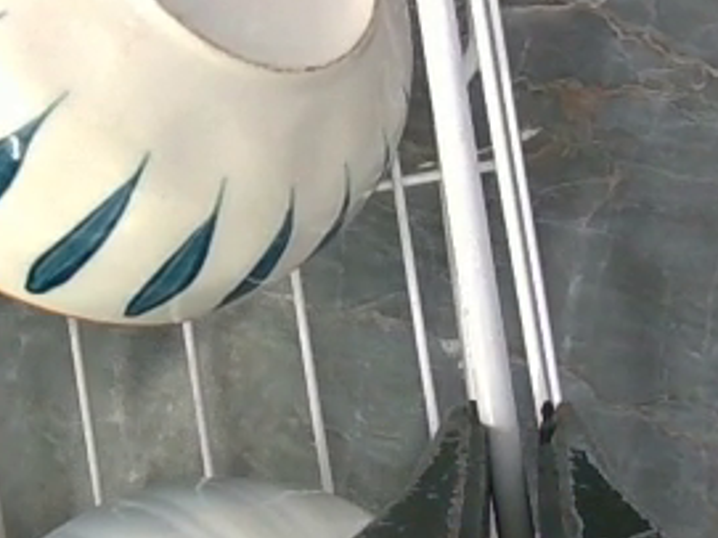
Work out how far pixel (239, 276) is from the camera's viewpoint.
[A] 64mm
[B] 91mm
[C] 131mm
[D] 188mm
D
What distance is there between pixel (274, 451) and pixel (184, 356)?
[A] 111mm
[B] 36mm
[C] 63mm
B
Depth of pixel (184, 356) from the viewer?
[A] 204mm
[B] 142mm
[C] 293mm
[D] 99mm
C
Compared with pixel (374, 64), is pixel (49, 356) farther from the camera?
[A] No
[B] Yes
B
